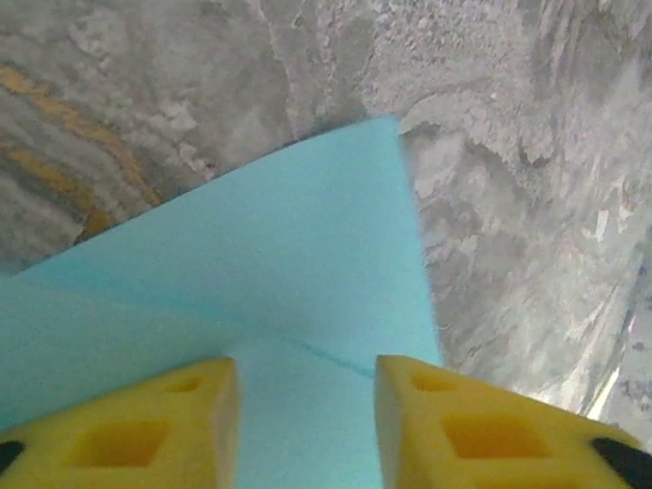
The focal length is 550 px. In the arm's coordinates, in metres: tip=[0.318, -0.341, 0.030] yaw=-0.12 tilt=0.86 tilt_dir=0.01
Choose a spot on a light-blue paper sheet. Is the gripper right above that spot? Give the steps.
Light-blue paper sheet: at (283, 266)
Where the gripper would land: (268, 365)
Offset right in the image ~ 0.005 m
Offset up in the image ~ 0.017 m
Image right, in the arm's axes = (cos(yaw), sin(yaw)) = (cos(-0.12), sin(-0.12)) = (0.993, -0.120)
Image up, in the arm's axes = (-sin(yaw), cos(yaw)) = (0.120, 0.993)
Move = offset right * image right + offset up * image up = 0.005 * (0.993, -0.120) + 0.017 * (0.120, 0.993) = (0.007, 0.016) m
New position = tip + move = (0.318, -0.341) + (0.007, 0.016) = (0.325, -0.325) m
Distance to move = sqrt(0.007**2 + 0.016**2) = 0.017 m
Lined up (within 0.02 m)? 0.017 < 0.02, so yes
